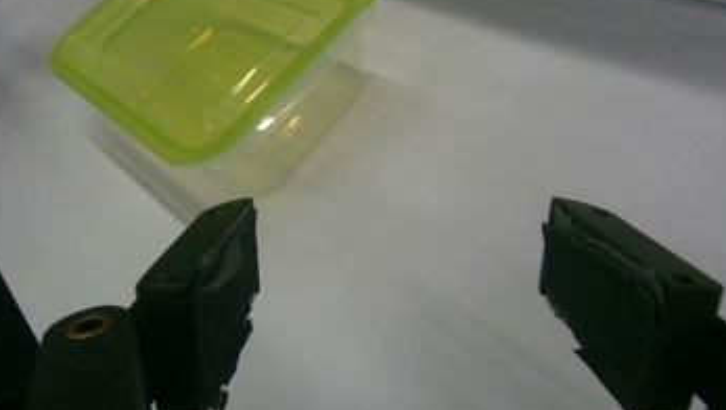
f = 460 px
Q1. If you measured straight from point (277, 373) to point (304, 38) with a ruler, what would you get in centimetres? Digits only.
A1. 13.4

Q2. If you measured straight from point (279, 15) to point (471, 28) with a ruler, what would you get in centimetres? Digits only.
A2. 9.4

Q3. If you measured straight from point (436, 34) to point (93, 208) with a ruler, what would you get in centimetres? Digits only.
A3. 19.9

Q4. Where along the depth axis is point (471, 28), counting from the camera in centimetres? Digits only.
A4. 22.5

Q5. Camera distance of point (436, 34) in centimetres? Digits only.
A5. 22.9

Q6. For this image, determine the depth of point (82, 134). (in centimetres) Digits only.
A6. 26.8

